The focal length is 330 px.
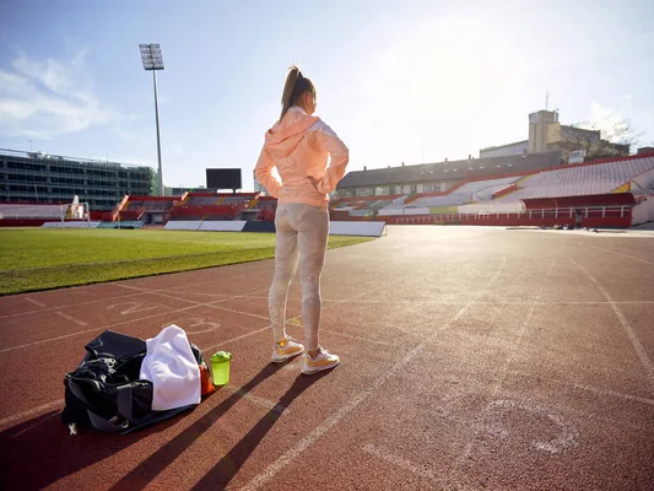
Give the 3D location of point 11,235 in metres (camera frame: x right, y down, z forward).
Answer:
(-23.73, -0.79, 25.66)

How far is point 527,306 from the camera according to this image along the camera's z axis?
5180 mm

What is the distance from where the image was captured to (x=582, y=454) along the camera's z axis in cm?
191

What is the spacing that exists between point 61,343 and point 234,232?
2731 cm

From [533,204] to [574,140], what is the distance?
3962 centimetres

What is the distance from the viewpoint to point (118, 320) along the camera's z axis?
15.9 feet

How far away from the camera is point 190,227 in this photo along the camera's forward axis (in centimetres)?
3863

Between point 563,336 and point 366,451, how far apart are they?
3.18 m

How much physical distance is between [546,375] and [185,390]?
309cm

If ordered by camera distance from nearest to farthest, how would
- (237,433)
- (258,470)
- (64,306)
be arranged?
1. (258,470)
2. (237,433)
3. (64,306)

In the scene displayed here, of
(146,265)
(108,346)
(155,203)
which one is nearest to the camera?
(108,346)

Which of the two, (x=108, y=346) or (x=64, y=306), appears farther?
(x=64, y=306)

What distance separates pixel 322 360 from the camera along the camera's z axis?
3118 mm

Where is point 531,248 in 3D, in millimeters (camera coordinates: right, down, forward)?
(8503, 127, 13410)

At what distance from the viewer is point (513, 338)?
3861 mm

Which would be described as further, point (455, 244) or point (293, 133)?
point (455, 244)

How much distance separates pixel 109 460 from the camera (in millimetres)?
2013

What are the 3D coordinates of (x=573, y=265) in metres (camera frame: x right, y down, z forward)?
(6.88, 0.56, 8.98)

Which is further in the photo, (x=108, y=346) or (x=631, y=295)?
(x=631, y=295)

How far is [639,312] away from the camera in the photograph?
4.70 m

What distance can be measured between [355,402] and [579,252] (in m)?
13.0

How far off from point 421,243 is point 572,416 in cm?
1432

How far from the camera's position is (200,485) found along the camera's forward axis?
1795mm
